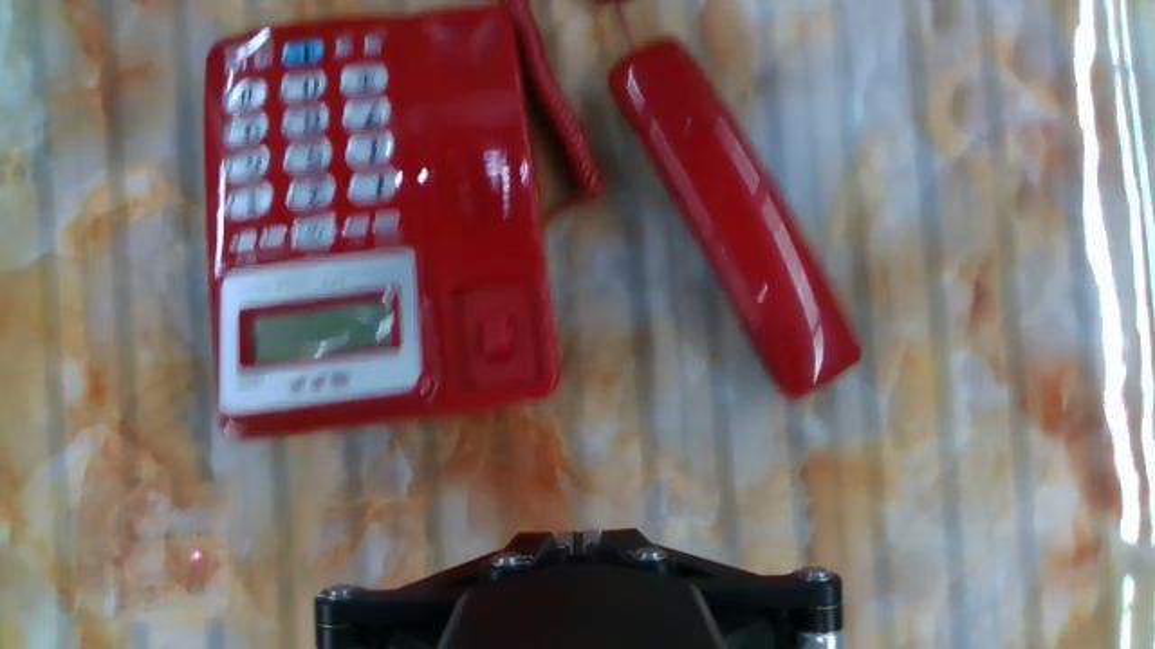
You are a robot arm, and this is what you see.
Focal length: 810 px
Q: Tell me how wide the handset near 735,210 is.
A: 47 mm.
Q: Could you tell me how long the handset near 735,210 is in the real world?
A: 194 mm.
